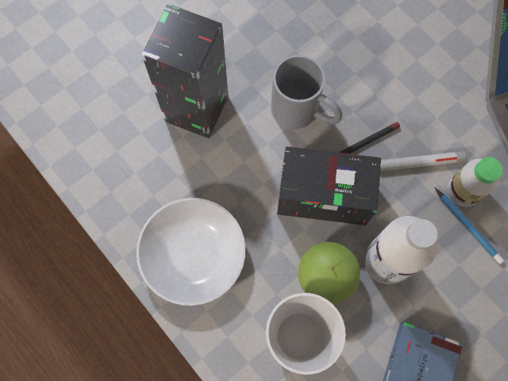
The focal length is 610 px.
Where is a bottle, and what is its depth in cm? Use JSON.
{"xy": [475, 181], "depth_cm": 75.1}
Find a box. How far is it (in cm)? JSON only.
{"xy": [329, 186], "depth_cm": 74.5}
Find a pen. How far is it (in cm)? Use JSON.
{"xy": [371, 138], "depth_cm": 83.8}
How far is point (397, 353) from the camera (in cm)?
74.2
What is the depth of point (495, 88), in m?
0.837
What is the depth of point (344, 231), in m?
0.811
